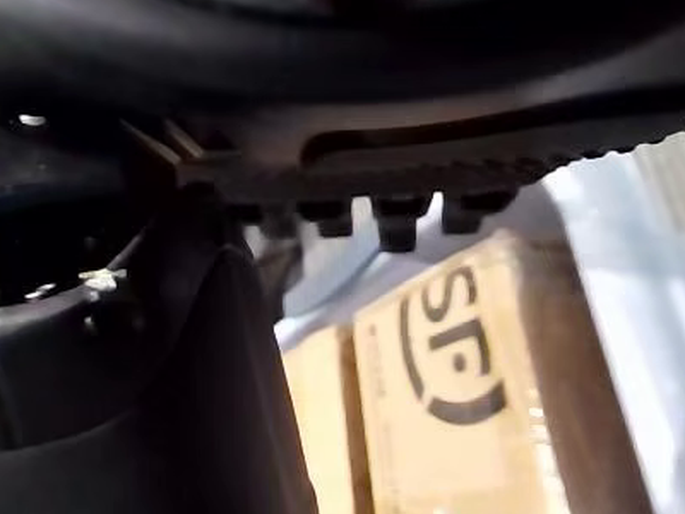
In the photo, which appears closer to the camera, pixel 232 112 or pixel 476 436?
pixel 232 112

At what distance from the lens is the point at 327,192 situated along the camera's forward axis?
0.258 ft

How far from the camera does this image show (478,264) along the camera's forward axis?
224 millimetres

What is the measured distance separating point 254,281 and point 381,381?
21.1 cm

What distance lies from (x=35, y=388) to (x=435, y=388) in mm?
210

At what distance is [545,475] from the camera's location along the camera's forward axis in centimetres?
18.5

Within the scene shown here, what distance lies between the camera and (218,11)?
50mm

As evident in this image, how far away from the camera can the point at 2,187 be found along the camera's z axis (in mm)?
59

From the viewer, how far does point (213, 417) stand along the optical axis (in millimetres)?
61

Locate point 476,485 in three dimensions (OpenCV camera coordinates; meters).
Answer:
(0.055, 0.093, 0.212)

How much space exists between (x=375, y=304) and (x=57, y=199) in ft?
0.77

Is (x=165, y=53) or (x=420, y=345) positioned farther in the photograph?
(x=420, y=345)

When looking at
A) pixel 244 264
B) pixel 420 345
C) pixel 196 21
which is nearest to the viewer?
pixel 196 21

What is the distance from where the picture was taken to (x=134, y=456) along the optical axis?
0.05 metres

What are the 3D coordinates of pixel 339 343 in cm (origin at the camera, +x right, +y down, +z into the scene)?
(-0.2, 5.3, 31.3)

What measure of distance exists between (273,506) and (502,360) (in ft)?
0.52

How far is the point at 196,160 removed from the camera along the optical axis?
68mm

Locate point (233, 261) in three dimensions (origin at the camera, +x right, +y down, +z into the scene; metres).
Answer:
(-0.015, 0.001, 0.072)

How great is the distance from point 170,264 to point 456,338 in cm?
19.0

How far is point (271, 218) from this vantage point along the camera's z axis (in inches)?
3.48

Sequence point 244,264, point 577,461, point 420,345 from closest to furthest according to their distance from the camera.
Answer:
point 244,264 < point 577,461 < point 420,345

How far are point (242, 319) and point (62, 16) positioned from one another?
0.133 ft

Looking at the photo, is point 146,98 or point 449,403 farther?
point 449,403
